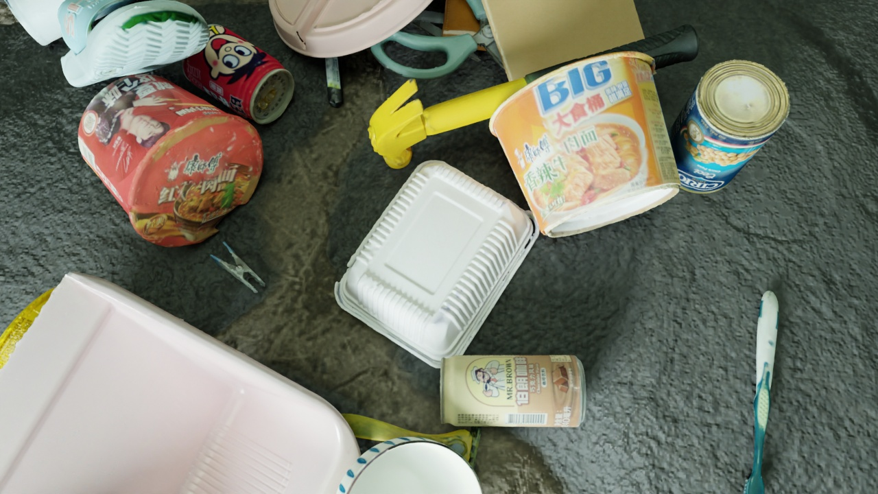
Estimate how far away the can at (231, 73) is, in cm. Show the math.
Edges: (185, 58), (279, 117)
True span ~ 11.1 cm
Span in the image = sqrt((279 - 185)**2 + (117 - 58)**2) = 111 px
Focal length ~ 630 px
Depth = focal length * true span / span in the image = 630 * 11.1 / 111 = 63.0 cm
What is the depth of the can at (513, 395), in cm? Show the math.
Edges: (440, 390), (585, 390)
True span ~ 12.1 cm
Span in the image = 585 - 440 = 145 px
Depth = focal length * true span / span in the image = 630 * 12.1 / 145 = 52.6 cm
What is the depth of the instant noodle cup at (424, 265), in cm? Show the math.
Edges: (488, 186), (389, 340)
True span ~ 16.4 cm
Span in the image = sqrt((488 - 389)**2 + (340 - 186)**2) = 183 px
Depth = focal length * true span / span in the image = 630 * 16.4 / 183 = 56.5 cm
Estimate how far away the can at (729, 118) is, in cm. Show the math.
Edges: (778, 77), (680, 188)
True span ~ 13.1 cm
Span in the image = sqrt((778 - 680)**2 + (188 - 77)**2) = 148 px
Depth = focal length * true span / span in the image = 630 * 13.1 / 148 = 55.8 cm
